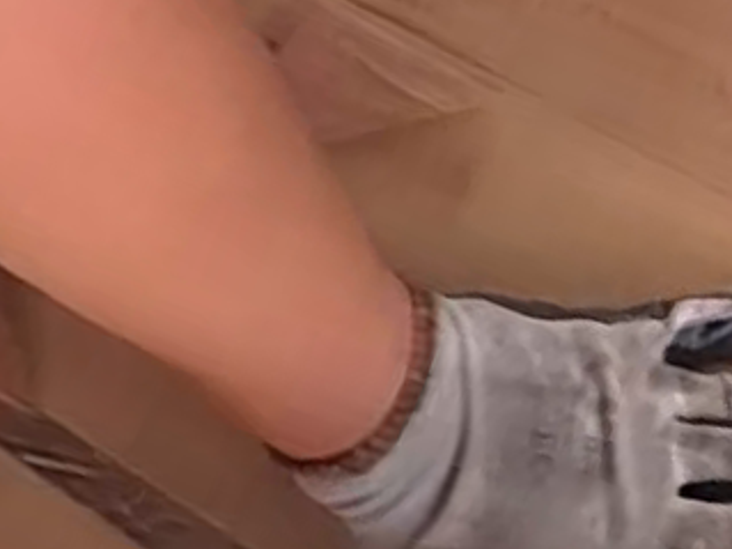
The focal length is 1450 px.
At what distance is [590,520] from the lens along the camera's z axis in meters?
0.424

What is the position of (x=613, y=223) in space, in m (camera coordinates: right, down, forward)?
(0.088, -0.018, 0.510)

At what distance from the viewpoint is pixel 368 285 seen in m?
0.399

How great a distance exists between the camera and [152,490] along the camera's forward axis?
0.519 metres

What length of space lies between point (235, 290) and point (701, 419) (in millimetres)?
163

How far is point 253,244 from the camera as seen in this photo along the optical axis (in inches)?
14.21

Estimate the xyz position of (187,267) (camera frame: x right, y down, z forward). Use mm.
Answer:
(-42, -2, 354)

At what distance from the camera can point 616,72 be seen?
52.8 cm

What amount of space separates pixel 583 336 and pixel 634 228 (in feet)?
0.231

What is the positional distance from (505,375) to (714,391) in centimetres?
6.7

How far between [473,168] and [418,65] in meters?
0.044

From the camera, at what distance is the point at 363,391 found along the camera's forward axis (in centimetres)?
40.2

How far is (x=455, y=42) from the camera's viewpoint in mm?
546

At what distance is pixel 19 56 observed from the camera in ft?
0.932

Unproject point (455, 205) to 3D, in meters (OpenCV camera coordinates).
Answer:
(0.033, -0.025, 0.526)

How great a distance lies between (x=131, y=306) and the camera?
0.360 m
